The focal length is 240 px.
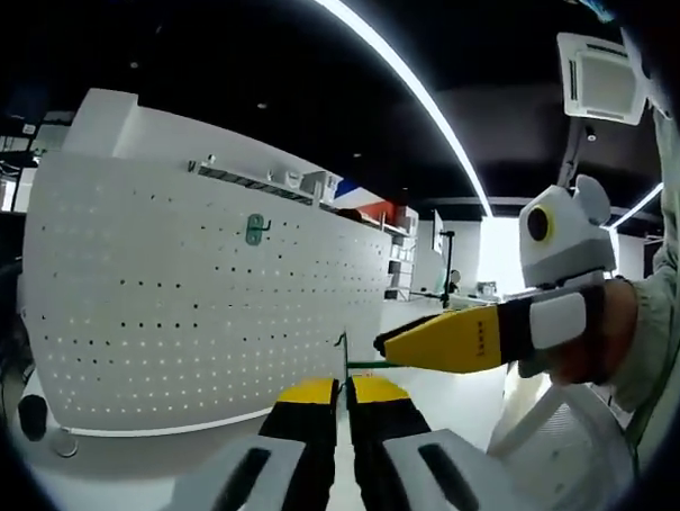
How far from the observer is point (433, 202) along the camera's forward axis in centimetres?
490.6

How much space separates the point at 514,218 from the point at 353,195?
3869 mm

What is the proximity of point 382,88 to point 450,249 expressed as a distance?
1780 mm

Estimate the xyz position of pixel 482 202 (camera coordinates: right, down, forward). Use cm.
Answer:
(285.8, -110.1, 408.2)

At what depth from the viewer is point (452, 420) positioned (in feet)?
1.150

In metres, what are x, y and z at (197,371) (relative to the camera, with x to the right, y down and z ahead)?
(-0.200, 0.160, 0.259)

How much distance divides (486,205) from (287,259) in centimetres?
503.8

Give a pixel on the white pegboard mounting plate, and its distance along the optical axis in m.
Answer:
[189,295], 0.257 m

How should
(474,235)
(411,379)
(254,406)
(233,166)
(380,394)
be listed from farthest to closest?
(474,235) → (233,166) → (411,379) → (254,406) → (380,394)

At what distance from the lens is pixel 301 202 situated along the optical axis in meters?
3.078

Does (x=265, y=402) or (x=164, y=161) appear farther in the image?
(x=164, y=161)

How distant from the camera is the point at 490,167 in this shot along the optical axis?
10.131 ft

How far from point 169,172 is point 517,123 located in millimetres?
3233

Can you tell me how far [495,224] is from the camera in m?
4.756

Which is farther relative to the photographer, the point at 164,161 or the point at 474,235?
the point at 474,235

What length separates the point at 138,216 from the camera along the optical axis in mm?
201

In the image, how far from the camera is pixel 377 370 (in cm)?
59.9

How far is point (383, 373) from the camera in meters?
0.588
